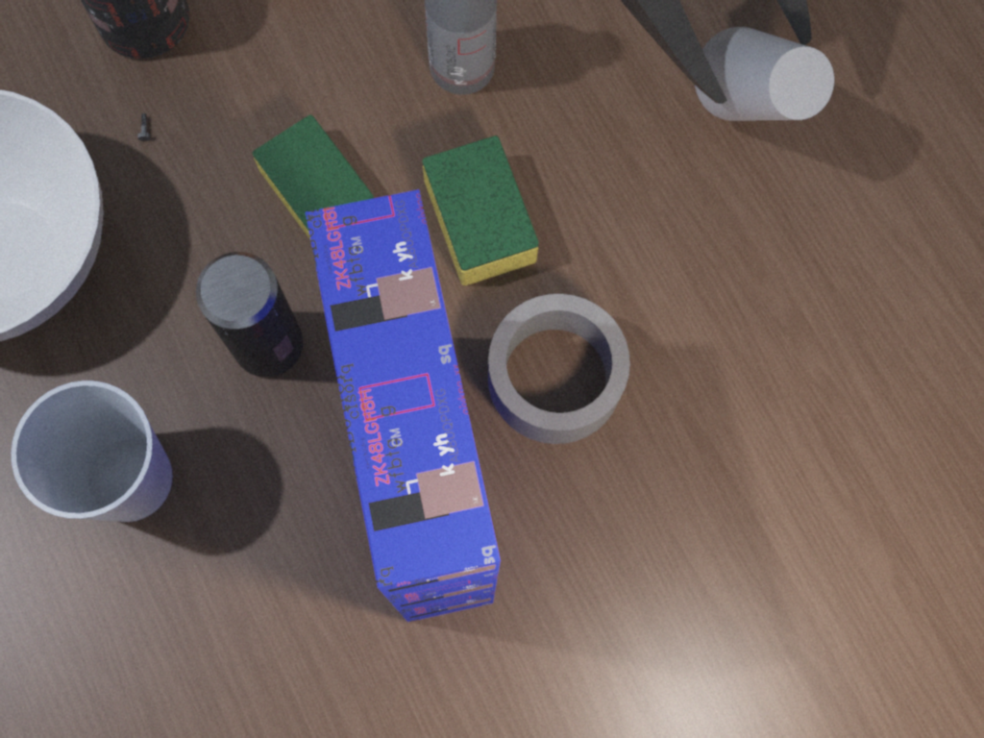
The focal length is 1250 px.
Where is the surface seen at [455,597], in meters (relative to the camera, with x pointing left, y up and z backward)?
(0.023, -0.141, -0.771)

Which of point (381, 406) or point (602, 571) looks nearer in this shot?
point (381, 406)

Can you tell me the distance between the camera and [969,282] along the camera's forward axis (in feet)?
3.147

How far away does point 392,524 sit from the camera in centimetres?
62.4

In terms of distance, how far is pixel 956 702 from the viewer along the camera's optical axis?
0.879m

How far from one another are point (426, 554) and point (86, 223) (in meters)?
0.464

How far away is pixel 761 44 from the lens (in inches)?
34.71

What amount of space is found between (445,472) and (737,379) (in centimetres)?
37.3

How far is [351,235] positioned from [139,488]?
257 mm

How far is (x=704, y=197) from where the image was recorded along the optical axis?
975 millimetres

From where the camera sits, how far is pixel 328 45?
100.5 centimetres

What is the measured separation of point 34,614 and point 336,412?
0.841 ft

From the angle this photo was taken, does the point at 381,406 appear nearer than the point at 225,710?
Yes

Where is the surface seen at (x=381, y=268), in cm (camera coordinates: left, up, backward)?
(5.8, 5.3, -65.9)

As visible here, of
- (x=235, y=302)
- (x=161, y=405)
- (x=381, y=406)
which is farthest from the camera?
(x=161, y=405)

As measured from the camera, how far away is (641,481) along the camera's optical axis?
91.6 centimetres

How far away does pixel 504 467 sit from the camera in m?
0.918
